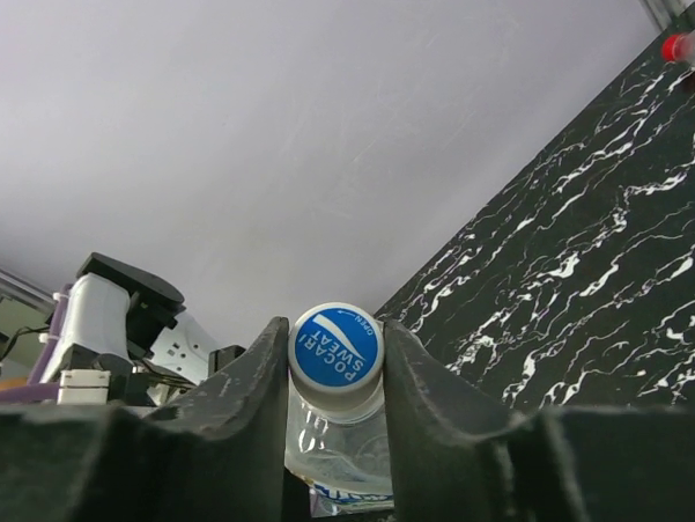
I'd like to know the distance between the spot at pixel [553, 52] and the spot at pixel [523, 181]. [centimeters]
20.7 centimeters
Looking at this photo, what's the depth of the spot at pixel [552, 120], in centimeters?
76.2 centimeters
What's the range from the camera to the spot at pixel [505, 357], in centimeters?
56.8 centimeters
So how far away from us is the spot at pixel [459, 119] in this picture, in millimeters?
756 millimeters
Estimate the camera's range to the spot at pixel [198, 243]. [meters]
0.793 meters
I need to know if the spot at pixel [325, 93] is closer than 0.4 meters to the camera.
no
